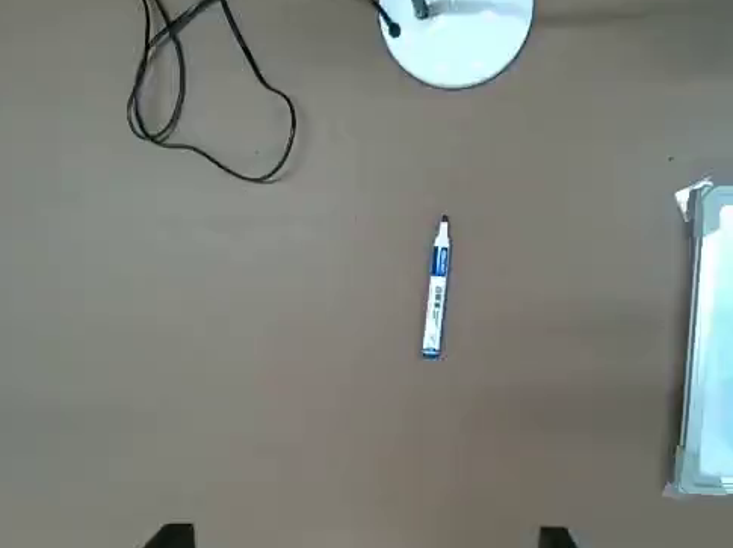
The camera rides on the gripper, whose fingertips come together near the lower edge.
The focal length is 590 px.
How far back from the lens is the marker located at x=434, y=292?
Roughly 56.2 centimeters from the viewpoint.
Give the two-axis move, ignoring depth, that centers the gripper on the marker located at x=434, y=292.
Slide 3.3 centimeters to the right and 4.9 centimeters up.
